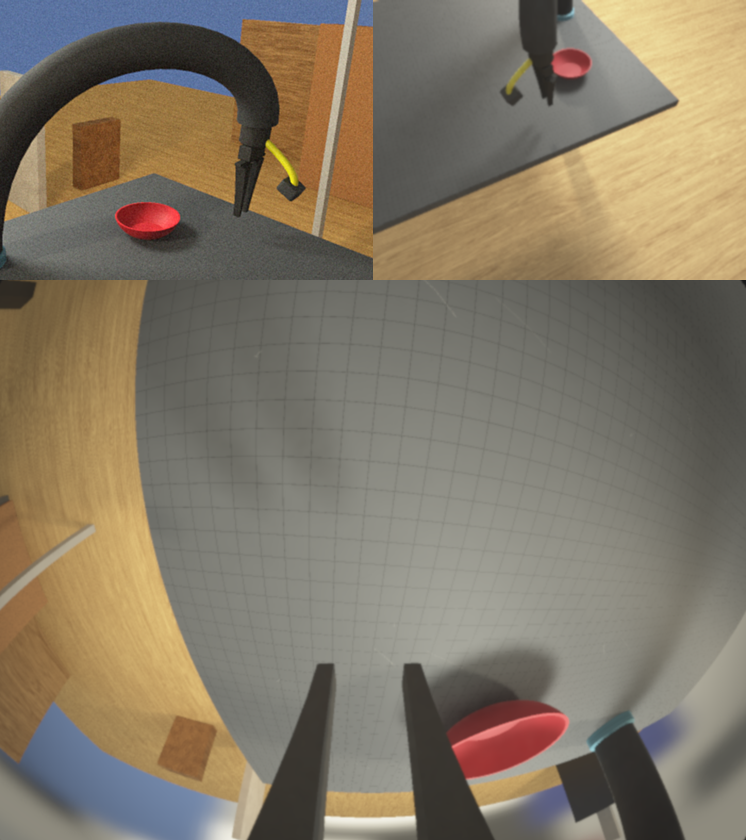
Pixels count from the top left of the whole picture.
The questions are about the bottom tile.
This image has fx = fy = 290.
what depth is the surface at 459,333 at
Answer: 9.0 cm.
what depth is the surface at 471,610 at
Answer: 15.8 cm.
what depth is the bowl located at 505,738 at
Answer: 23.4 cm.
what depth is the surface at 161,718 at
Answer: 157.5 cm.
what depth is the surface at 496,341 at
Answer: 9.0 cm.
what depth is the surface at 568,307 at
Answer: 7.6 cm.
